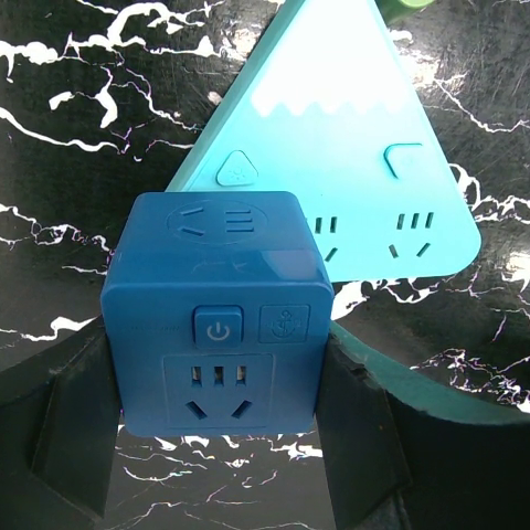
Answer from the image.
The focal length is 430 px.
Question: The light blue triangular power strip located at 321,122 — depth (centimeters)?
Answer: 15.8 centimeters

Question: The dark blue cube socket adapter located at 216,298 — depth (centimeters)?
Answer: 10.6 centimeters

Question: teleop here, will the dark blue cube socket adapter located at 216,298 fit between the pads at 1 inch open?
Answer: no

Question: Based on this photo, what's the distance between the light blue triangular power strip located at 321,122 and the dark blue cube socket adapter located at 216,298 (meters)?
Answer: 0.089 meters

